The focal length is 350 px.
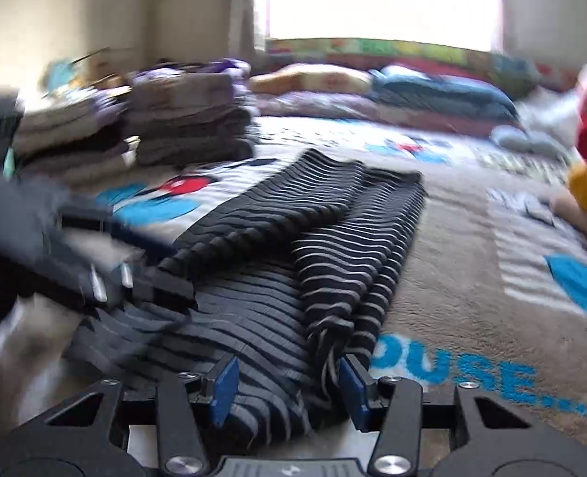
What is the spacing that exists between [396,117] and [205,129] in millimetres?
836

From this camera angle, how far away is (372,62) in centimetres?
161.3

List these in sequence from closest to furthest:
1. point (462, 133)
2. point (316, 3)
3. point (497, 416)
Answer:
point (497, 416) < point (462, 133) < point (316, 3)

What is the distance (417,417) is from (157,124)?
68.7 cm

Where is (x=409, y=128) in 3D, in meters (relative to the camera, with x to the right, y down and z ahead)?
(0.404, -0.393, 1.167)

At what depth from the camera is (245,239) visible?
0.877ft

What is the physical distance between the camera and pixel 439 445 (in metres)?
0.131

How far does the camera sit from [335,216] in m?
0.305

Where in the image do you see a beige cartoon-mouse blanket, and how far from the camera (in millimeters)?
(483,290), 244 millimeters

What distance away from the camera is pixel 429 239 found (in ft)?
1.082

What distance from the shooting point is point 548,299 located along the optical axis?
22.8 cm

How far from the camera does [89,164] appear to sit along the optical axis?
0.591m

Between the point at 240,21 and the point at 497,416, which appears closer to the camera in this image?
the point at 497,416

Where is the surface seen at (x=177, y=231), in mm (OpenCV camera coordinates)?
(-116, -9, 344)

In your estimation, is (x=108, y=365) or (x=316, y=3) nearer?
(x=108, y=365)

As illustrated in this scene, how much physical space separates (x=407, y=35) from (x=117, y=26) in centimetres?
175.9

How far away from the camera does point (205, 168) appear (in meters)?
0.600

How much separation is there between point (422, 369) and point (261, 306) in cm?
10.4
